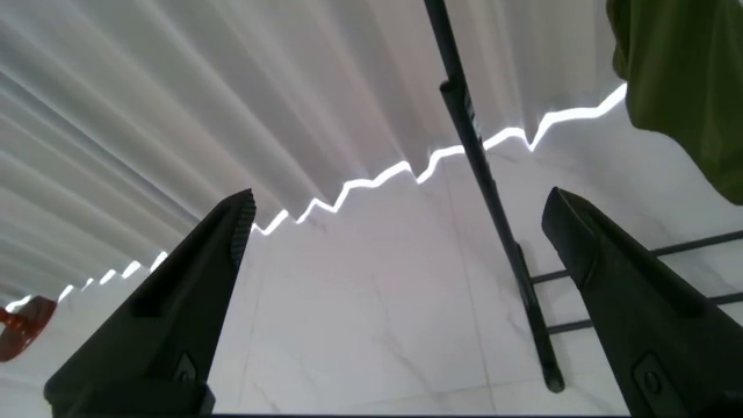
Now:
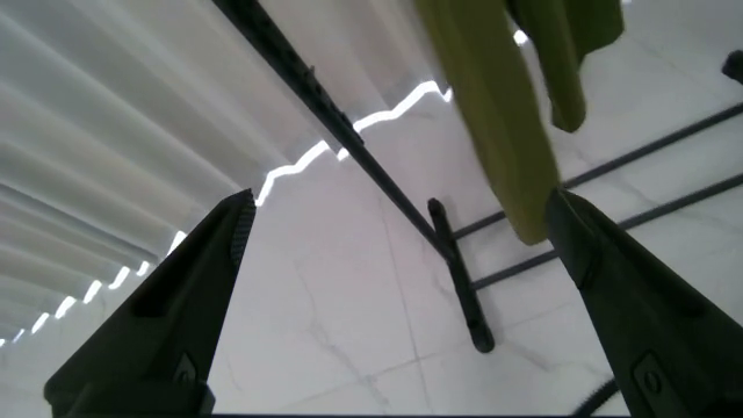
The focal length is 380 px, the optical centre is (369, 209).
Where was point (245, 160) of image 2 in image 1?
[328, 166]
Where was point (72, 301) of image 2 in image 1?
[137, 266]
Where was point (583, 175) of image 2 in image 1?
[664, 249]
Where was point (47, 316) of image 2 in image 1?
[113, 273]
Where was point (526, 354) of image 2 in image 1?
[594, 401]
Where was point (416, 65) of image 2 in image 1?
[506, 110]
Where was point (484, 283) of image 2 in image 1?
[559, 330]
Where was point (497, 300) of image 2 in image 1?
[569, 347]
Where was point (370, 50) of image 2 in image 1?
[471, 91]
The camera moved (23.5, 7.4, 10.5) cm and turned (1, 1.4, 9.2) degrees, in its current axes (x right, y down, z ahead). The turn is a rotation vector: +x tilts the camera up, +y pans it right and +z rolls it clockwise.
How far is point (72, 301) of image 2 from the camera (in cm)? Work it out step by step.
Same point in image 1: (137, 266)
Lens distortion: small
Without the rotation = (137, 266) rotated by (-1, -1.4, -9.2) degrees = (136, 312)
Shift in x = 136 − 72 = 64 px
Pixels from centre = 136 − 369 = -233 px
Depth = (focal length × move right − pixels from centre × move ahead) / shift = (380 × 23.5 − (-233) × 10.5) / 64 = (8930 − (-2446.5)) / 64 = 11376.5 / 64 = 177.8 cm
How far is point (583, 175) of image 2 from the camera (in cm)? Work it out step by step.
Same point in image 1: (664, 249)
Lens distortion: small
Without the rotation = (664, 249) rotated by (-1, -1.4, -9.2) degrees = (653, 209)
Shift in x = 653 − 583 = 70 px
Pixels from centre = 653 − 369 = 284 px
Depth = (focal length × move right − pixels from centre × move ahead) / shift = (380 × 23.5 − 284 × 10.5) / 70 = (8930 − 2982) / 70 = 5948 / 70 = 85.0 cm
